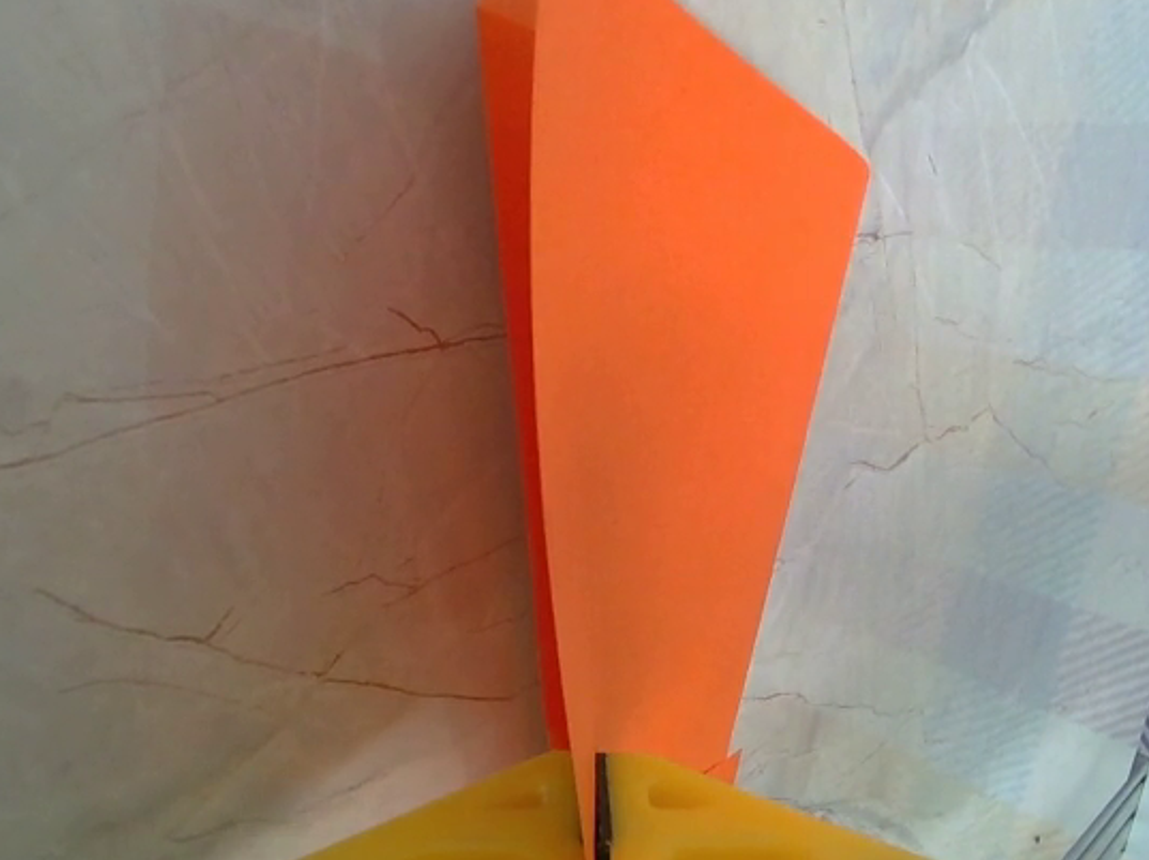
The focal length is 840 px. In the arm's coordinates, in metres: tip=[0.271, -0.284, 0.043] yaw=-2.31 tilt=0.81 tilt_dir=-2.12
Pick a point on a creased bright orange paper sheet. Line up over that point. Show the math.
Creased bright orange paper sheet: pixel (683, 206)
Going straight down, the gripper lands at: (453, 705)
Gap right in the picture ≈ 0.040 m
Gap up in the picture ≈ 0.062 m
Picture right, in the arm's axes = (cos(yaw), sin(yaw)) = (cos(-2.31), sin(-2.31)) = (-0.674, -0.739)
Picture up, in the arm's axes = (-sin(yaw), cos(yaw)) = (0.739, -0.674)
Move = gap right × picture right + gap up × picture up = 0.040 × (-0.674, -0.739) + 0.062 × (0.739, -0.674) = (0.019, -0.071) m
Goal = tip + move = (0.271, -0.284) + (0.019, -0.071) = (0.290, -0.355) m
Distance to move = √(0.019² + (-0.071)²) = 0.073 m
Lined up before the move (within 0.02 m)? 0.073 ≥ 0.02, so no
